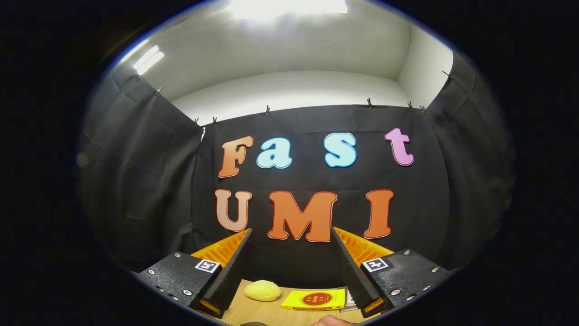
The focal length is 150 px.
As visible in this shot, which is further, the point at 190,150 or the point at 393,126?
the point at 190,150

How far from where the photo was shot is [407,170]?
2.291 feet

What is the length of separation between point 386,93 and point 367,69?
0.67 metres

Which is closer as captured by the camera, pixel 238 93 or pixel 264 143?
pixel 264 143

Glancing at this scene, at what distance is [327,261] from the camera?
2.069ft

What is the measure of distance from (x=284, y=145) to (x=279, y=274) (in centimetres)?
92.9

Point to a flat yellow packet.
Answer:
(314, 299)

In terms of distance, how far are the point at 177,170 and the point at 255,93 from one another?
1.72m

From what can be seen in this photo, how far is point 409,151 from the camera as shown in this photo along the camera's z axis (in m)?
0.74

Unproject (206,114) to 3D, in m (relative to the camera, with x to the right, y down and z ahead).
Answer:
(-1.449, -1.035, 1.990)

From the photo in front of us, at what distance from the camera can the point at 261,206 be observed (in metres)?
0.84

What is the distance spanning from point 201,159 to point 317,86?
6.274ft

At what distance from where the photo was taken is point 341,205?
727 millimetres

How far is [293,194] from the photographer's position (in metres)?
0.81

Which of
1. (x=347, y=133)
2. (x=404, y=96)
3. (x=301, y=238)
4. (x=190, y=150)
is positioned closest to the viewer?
(x=301, y=238)

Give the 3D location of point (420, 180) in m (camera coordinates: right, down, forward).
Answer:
(0.762, 0.082, 0.651)

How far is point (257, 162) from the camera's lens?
966 mm

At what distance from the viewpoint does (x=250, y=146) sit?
104.8 cm
